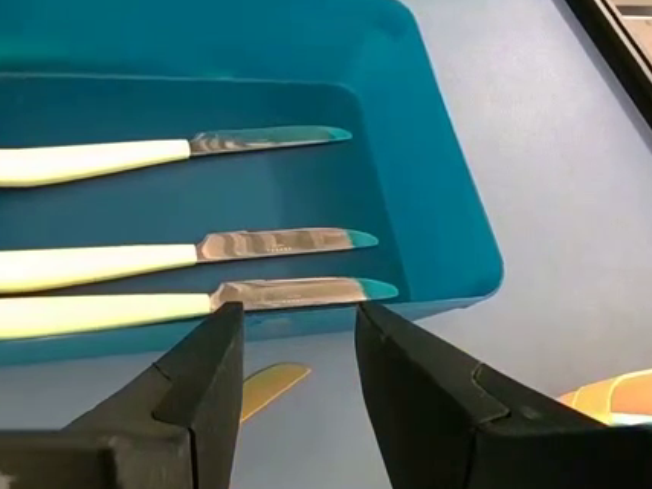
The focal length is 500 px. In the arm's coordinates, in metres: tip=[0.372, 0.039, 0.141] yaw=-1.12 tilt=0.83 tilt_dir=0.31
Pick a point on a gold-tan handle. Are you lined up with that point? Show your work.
Gold-tan handle: pixel (271, 382)
Where the gripper would land if it went straight down: (239, 414)
Gap right in the picture ≈ 0.016 m
Gap up in the picture ≈ 0.015 m
Picture right, in the arm's axes = (cos(yaw), sin(yaw)) = (cos(-1.12), sin(-1.12)) = (0.436, -0.900)
Picture up, in the arm's axes = (-sin(yaw), cos(yaw)) = (0.900, 0.436)
Move = gap right × picture right + gap up × picture up = 0.016 × (0.436, -0.900) + 0.015 × (0.900, 0.436) = (0.020, -0.008) m
Goal = tip + move = (0.372, 0.039) + (0.020, -0.008) = (0.392, 0.031) m
Distance to move = √(0.020² + (-0.008)²) = 0.022 m
Lined up (within 0.02 m)? 0.022 ≥ 0.02, so no
